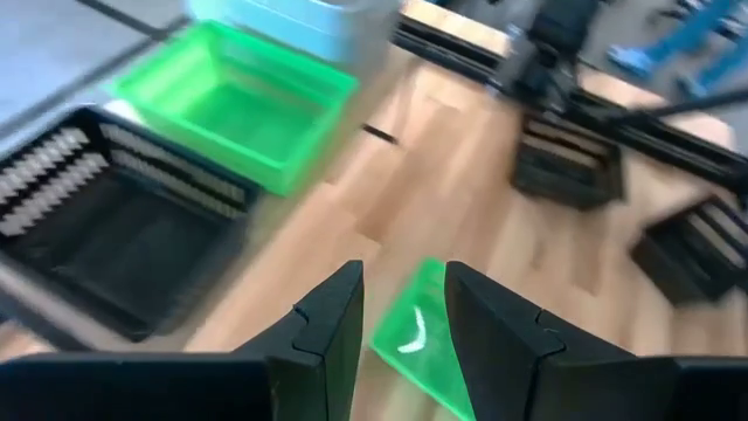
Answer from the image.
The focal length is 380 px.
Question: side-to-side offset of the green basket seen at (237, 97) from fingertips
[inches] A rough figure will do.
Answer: It's 6 in to the left.

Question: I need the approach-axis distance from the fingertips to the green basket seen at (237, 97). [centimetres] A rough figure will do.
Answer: 28 cm forward.

